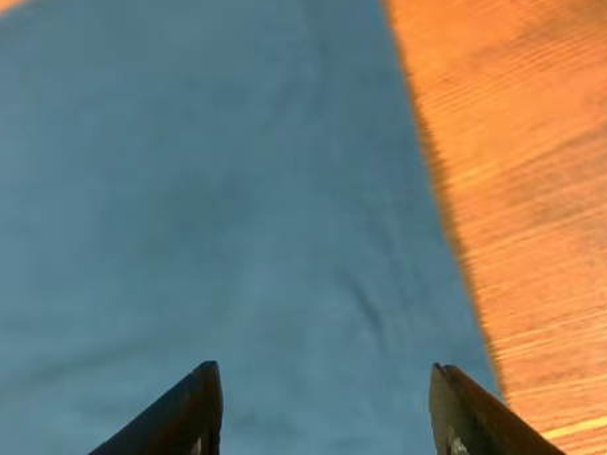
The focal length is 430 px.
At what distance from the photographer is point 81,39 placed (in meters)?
0.236

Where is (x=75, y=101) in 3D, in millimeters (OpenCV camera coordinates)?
(-123, -68, 243)

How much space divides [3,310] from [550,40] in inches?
13.15

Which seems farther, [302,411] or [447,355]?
[302,411]

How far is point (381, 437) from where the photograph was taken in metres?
0.216

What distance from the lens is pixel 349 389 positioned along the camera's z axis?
0.714 feet

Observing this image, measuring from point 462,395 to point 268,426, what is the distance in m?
0.186

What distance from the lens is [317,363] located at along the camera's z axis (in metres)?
0.221

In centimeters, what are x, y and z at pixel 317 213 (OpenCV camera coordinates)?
(0.7, -0.7, 21.0)

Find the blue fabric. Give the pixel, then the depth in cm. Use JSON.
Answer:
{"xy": [180, 186], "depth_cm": 23.0}

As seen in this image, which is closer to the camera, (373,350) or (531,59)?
(531,59)

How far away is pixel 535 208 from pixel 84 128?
23.3 centimetres

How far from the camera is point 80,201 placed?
0.251m

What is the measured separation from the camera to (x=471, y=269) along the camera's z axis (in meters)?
0.191

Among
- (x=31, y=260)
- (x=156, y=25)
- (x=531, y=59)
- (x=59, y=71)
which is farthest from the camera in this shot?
(x=31, y=260)

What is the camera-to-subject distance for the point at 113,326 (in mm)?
257

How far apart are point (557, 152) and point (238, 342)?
17.9 cm

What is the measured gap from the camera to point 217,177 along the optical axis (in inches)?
8.79
